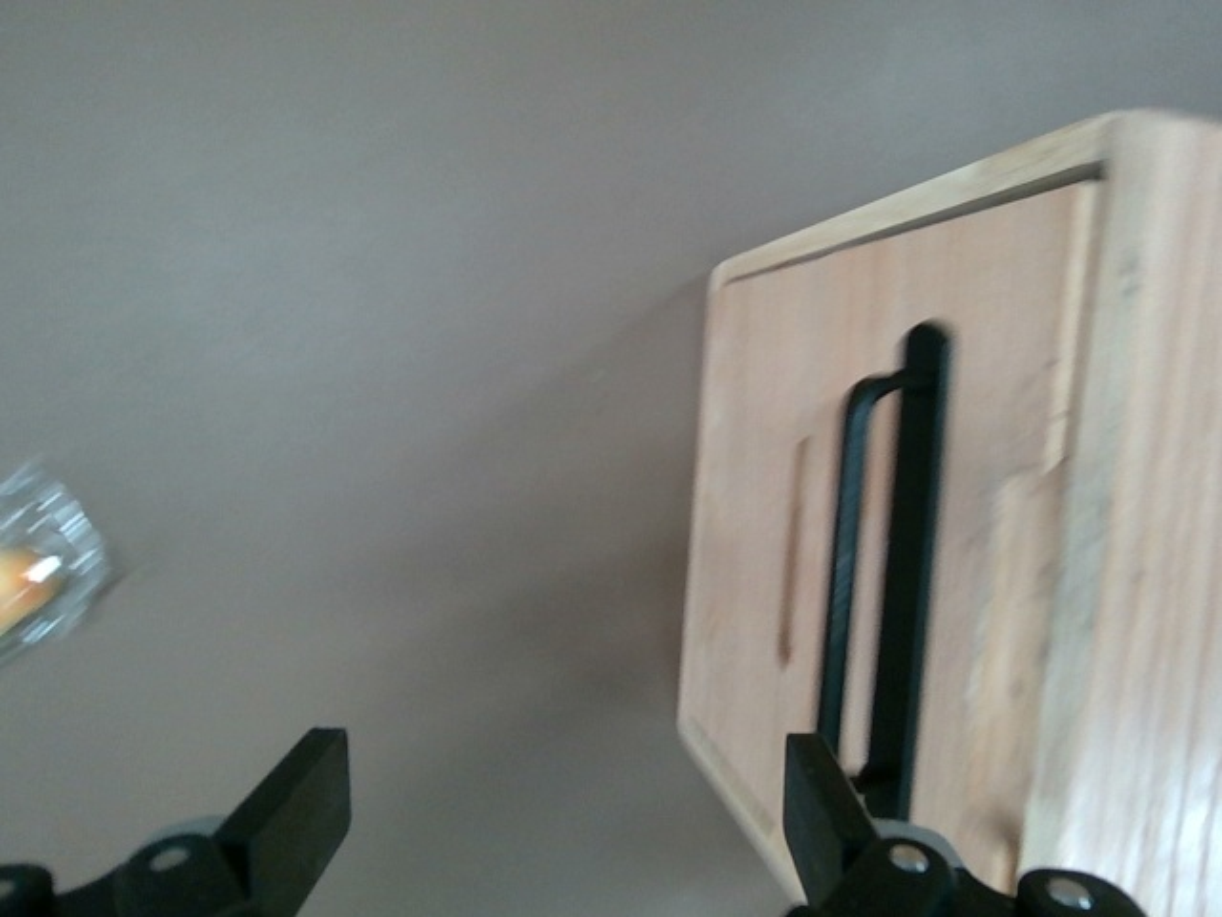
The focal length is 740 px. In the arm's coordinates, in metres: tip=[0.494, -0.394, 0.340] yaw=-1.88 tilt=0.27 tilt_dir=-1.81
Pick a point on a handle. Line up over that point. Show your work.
Handle: pixel (902, 574)
Going straight down, the gripper lands at: (460, 478)
Offset right in the image: about 0.126 m
Offset up in the image: about 0.004 m
Image right, in the arm's axes = (cos(yaw), sin(yaw)) = (cos(-1.88), sin(-1.88)) = (-0.304, -0.953)
Image up, in the arm's axes = (-sin(yaw), cos(yaw)) = (0.953, -0.304)
Move = offset right * image right + offset up * image up = 0.126 * (-0.304, -0.953) + 0.004 * (0.953, -0.304) = (-0.034, -0.121) m
Target = tip + move = (0.494, -0.394) + (-0.034, -0.121) = (0.460, -0.515) m
Distance to move = sqrt((-0.034)^2 + (-0.121)^2) = 0.126 m
Lined up before the move (within 0.02 m)? 0.126 >= 0.02, so no
